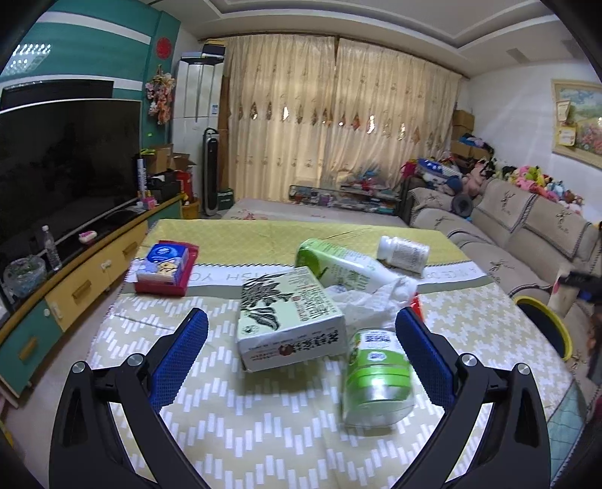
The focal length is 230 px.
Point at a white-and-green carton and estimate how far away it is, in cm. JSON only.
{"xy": [289, 319], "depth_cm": 15.3}
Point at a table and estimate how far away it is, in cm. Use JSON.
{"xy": [263, 432], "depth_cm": 12.9}
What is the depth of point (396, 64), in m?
2.026
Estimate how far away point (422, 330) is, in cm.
8.4
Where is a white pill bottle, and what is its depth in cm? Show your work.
Position in the image: (402, 252)
Edges: (398, 268), (406, 239)
Apparent size = √((406 - 398)² + (268 - 239)²) = 30 px
Physical size ≈ 4.8 cm
Distance from the camera = focal length · physical size / apparent size = 230 · 4.8 / 30 = 36.8 cm
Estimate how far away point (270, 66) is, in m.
2.183
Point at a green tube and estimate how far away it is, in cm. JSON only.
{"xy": [338, 263], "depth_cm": 26.7}
